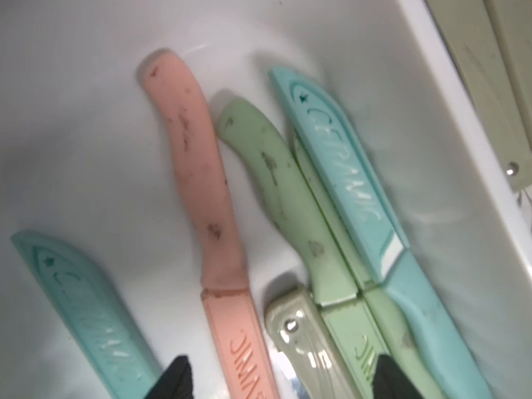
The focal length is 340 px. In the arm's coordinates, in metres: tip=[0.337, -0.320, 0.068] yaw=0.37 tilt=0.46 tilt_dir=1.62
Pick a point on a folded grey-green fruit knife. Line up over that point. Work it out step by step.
Folded grey-green fruit knife: at (315, 380)
Where the gripper would land: (264, 309)
Error right in the image ~ 0.022 m
Error up in the image ~ -0.029 m
Image right, in the arm's axes = (cos(yaw), sin(yaw)) = (cos(0.37), sin(0.37)) = (0.932, 0.362)
Image up, in the arm's axes = (-sin(yaw), cos(yaw)) = (-0.362, 0.932)
Move = error right * image right + error up * image up = 0.022 * (0.932, 0.362) + (-0.029) * (-0.362, 0.932) = (0.031, -0.019) m
Goal = tip + move = (0.337, -0.320) + (0.031, -0.019) = (0.368, -0.339) m
Distance to move = sqrt(0.031**2 + (-0.019)**2) = 0.036 m
Lined up to begin with (within 0.02 m)? 0.036 >= 0.02, so no
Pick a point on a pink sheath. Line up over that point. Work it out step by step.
Pink sheath: at (251, 380)
Where the gripper would land: (264, 309)
Error right in the image ~ -0.005 m
Error up in the image ~ -0.026 m
Image right, in the arm's axes = (cos(yaw), sin(yaw)) = (cos(0.37), sin(0.37)) = (0.932, 0.362)
Image up, in the arm's axes = (-sin(yaw), cos(yaw)) = (-0.362, 0.932)
Move = error right * image right + error up * image up = -0.005 * (0.932, 0.362) + (-0.026) * (-0.362, 0.932) = (0.005, -0.026) m
Goal = tip + move = (0.337, -0.320) + (0.005, -0.026) = (0.342, -0.346) m
Distance to move = sqrt(0.005**2 + (-0.026)**2) = 0.026 m
Lined up to begin with (within 0.02 m)? 0.026 >= 0.02, so no
